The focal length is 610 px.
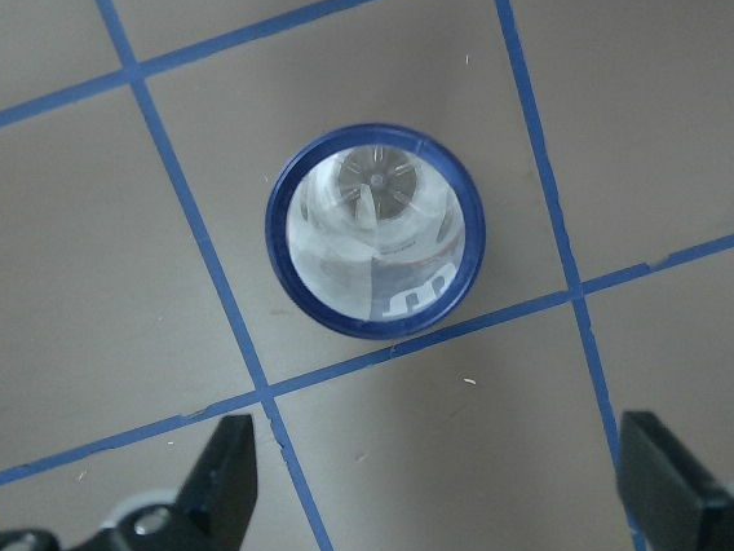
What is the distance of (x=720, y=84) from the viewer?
1.306 ft

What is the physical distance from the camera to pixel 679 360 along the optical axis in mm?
441

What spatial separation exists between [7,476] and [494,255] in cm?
39.2

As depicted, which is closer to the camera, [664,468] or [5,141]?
[664,468]

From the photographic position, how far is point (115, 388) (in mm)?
441

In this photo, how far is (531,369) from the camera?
441mm

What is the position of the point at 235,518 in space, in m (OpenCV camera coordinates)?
(-0.027, 0.051, 0.128)

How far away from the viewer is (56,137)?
403 millimetres

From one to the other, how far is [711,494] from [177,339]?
1.254 feet

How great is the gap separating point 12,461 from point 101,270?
0.163 m

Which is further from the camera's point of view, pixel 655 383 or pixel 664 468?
pixel 655 383

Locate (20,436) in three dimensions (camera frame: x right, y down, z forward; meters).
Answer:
(-0.252, 0.117, 0.449)

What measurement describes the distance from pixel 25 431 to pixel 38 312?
9.2 cm

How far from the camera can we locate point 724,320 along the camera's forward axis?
434mm

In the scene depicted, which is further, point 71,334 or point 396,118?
point 71,334

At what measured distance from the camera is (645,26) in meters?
0.390

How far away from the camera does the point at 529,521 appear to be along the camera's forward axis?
0.468m

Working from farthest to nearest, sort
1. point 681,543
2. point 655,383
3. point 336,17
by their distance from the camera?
point 655,383, point 336,17, point 681,543

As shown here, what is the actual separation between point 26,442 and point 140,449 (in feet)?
0.267

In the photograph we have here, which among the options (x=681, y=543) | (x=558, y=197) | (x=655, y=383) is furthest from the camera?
(x=655, y=383)

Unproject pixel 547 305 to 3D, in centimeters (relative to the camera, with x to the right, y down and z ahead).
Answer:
(13.0, 2.2, 43.0)

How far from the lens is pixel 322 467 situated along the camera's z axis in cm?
45.6

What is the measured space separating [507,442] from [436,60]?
0.921 feet
